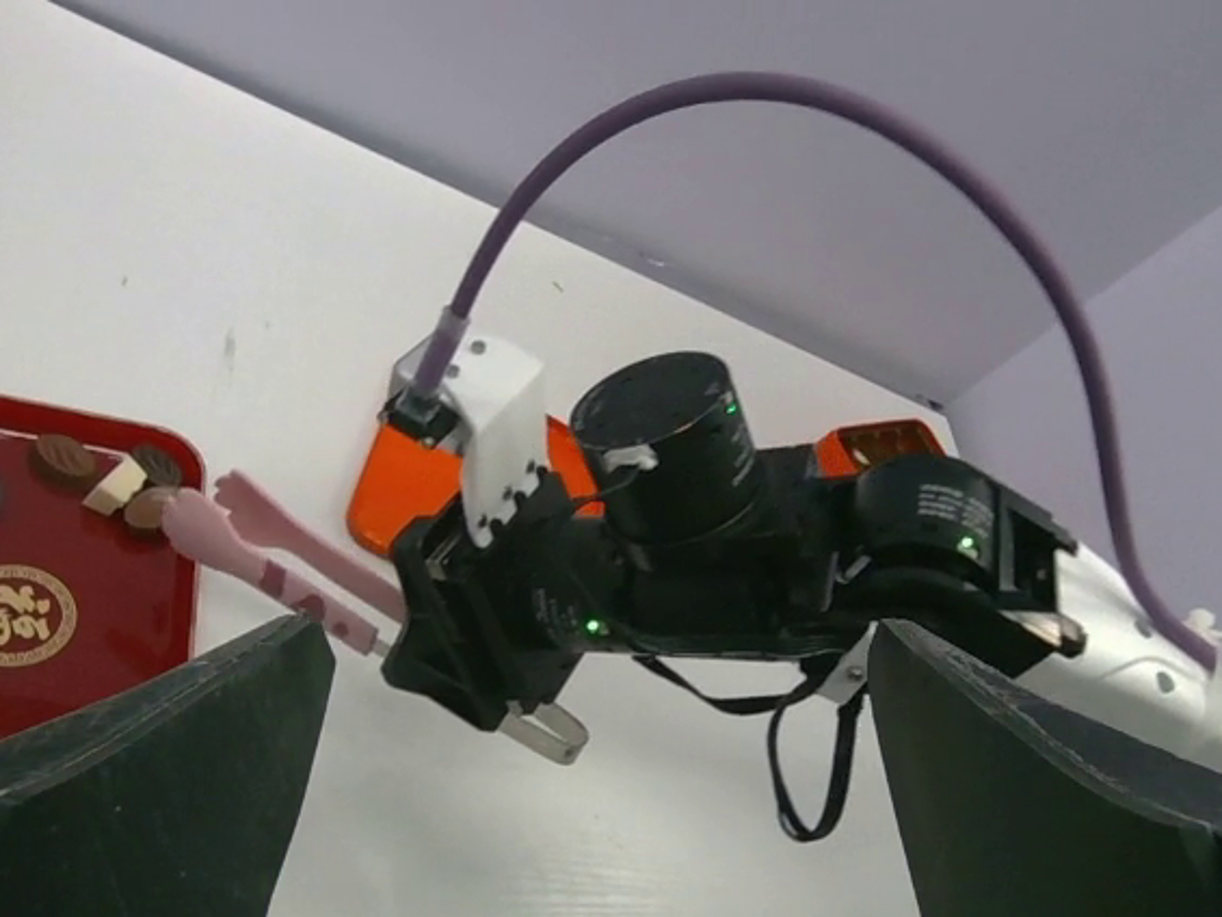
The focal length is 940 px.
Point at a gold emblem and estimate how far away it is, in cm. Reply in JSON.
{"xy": [9, 617], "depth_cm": 46.5}
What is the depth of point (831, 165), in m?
0.89
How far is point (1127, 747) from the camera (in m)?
0.09
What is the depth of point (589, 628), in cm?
36.3
